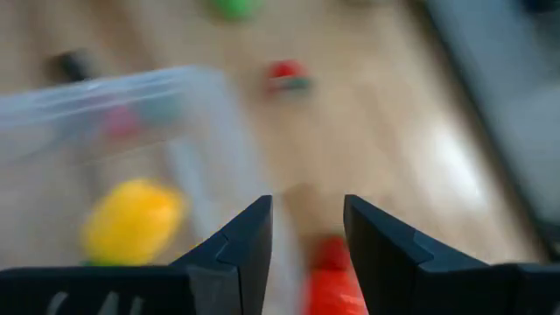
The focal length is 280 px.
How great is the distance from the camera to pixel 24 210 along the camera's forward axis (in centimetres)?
18.5

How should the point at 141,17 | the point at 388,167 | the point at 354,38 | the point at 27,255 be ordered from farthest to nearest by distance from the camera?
the point at 354,38, the point at 388,167, the point at 141,17, the point at 27,255

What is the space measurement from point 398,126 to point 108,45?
28.7cm

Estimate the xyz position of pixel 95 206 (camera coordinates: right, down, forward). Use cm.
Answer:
(-13.4, 3.4, 19.9)

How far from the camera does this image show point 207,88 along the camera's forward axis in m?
0.247

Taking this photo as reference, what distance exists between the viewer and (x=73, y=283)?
0.035 m

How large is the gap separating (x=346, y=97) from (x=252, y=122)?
10.8 centimetres

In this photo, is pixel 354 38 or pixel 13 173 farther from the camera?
pixel 354 38

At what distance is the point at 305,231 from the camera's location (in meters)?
0.249

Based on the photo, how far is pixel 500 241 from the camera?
330 mm

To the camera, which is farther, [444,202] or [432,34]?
[432,34]

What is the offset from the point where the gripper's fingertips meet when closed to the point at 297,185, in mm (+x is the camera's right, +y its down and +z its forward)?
(0, 5, 147)

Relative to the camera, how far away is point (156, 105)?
0.229 metres

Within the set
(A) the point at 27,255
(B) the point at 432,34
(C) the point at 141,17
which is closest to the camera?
(A) the point at 27,255

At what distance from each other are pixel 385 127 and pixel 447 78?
0.130 m

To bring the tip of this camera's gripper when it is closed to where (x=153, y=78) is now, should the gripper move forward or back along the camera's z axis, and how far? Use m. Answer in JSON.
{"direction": "forward", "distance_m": 0.070}

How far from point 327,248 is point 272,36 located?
0.685ft

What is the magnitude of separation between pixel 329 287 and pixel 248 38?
233 millimetres

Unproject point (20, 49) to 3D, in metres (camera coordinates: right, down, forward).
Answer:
(-0.193, -0.079, 0.204)

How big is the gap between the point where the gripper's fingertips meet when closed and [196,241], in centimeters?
14.1

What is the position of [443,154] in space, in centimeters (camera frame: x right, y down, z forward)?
(18.3, -0.5, 32.7)

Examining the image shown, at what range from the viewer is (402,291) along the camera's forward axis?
0.064 meters

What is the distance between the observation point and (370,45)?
324mm

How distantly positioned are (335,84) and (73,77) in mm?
228

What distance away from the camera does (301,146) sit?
0.873 feet

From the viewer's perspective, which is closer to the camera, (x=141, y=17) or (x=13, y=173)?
(x=13, y=173)

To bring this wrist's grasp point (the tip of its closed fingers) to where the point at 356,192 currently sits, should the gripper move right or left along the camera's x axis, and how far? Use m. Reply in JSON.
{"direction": "right", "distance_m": 0.058}
